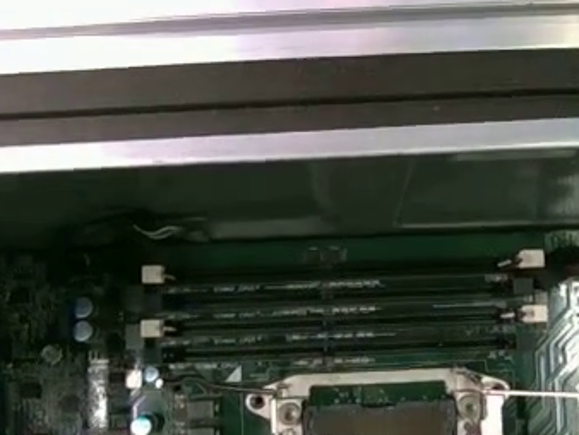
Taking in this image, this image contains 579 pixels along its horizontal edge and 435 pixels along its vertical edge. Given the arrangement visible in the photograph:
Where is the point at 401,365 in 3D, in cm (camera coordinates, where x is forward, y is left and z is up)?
(25.8, -4.4, -5.8)

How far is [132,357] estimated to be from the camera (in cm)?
26.9

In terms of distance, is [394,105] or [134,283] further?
[134,283]

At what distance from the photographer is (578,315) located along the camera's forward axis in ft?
0.839

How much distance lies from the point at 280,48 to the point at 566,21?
0.129 meters

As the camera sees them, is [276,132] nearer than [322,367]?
Yes

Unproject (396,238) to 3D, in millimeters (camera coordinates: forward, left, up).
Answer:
(267, -43, -9)

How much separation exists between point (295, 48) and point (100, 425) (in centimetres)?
18.1

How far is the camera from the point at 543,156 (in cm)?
13.1

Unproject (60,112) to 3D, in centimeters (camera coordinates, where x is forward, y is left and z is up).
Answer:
(13.2, 4.2, 1.9)

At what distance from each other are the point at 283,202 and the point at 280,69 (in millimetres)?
98

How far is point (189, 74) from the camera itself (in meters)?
0.131

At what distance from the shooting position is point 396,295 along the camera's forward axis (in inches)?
10.34

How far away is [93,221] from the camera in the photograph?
24.3cm

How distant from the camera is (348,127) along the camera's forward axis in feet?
0.417

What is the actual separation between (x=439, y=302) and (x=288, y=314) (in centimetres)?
5.9

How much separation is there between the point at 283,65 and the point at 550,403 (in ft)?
0.613

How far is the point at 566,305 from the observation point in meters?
0.257

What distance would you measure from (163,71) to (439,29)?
0.677ft

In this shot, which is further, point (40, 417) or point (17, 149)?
point (40, 417)

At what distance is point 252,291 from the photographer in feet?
0.881
